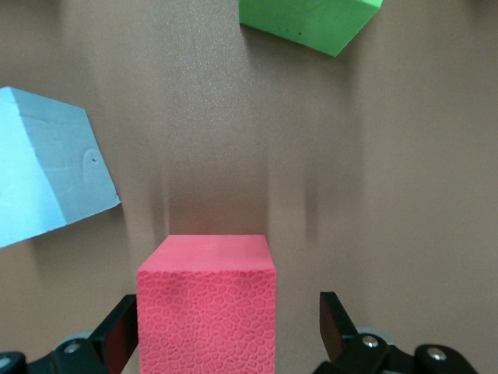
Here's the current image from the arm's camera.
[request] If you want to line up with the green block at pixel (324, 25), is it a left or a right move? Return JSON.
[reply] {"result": "right"}
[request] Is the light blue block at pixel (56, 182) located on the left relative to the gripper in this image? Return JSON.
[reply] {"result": true}
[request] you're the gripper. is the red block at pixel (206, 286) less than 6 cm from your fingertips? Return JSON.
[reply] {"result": true}
